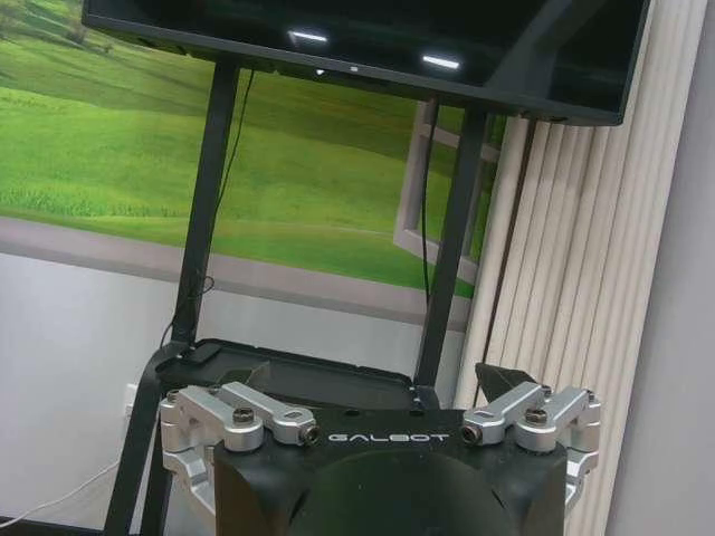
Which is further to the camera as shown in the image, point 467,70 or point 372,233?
point 372,233

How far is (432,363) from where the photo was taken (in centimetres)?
90.5

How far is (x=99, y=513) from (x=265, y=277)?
0.70 m

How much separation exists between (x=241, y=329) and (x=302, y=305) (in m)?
0.15

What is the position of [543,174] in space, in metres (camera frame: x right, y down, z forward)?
(0.389, -0.200, 0.889)

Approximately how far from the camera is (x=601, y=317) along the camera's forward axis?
0.91 m

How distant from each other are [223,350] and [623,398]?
86.6cm

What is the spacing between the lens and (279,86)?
99.0cm

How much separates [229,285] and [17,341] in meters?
0.51

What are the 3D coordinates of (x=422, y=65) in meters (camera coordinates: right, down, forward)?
(0.122, -0.362, 0.759)

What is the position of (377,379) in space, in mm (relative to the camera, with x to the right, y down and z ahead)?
(52, 229, 940)

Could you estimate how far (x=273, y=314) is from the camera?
3.392ft

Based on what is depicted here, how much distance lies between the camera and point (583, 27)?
0.76m

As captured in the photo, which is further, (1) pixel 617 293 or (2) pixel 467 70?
(1) pixel 617 293

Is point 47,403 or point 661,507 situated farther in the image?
point 47,403

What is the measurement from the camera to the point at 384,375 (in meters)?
0.97

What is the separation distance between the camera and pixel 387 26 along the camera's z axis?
754 millimetres

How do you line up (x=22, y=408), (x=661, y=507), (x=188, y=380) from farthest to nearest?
(x=22, y=408)
(x=661, y=507)
(x=188, y=380)

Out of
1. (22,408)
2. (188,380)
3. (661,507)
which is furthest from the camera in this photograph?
(22,408)

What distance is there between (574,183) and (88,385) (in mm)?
1180

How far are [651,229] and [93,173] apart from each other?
1223mm

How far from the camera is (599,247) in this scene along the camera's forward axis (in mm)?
900

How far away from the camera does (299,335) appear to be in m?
1.04
